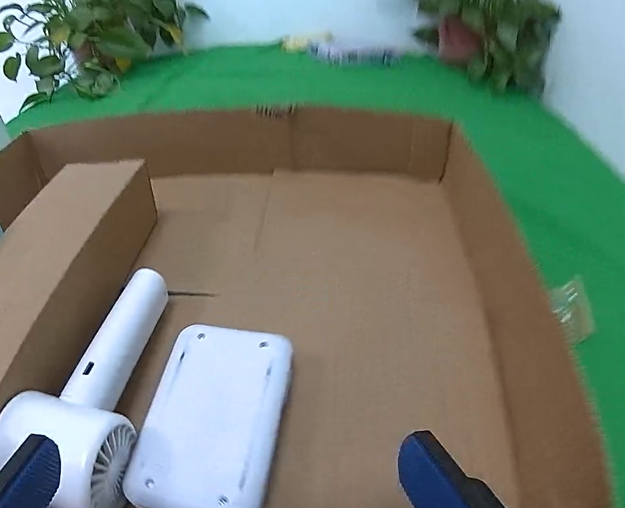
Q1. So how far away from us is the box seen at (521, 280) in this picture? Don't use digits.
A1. nine inches

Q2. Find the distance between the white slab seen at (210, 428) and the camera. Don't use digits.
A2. seven inches

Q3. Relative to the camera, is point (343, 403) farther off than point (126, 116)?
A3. nope

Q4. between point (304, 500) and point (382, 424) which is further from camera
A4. point (382, 424)

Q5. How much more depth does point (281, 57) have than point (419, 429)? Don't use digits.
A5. twenty-seven inches

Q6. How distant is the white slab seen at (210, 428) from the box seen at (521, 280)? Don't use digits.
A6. eight inches

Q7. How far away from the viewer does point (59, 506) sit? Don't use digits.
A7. five inches

